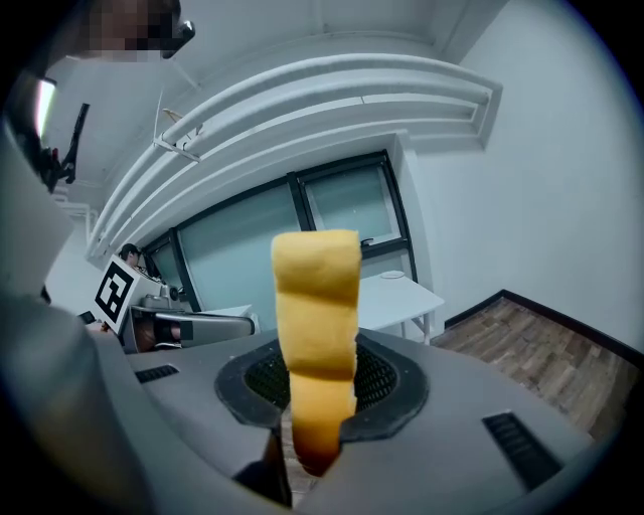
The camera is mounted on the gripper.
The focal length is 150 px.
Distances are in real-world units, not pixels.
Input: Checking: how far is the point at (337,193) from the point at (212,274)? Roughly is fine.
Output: 1.7 metres
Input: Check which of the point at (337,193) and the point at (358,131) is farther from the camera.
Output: the point at (337,193)
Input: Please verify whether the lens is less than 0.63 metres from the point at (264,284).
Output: no
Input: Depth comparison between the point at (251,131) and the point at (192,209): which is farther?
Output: the point at (192,209)
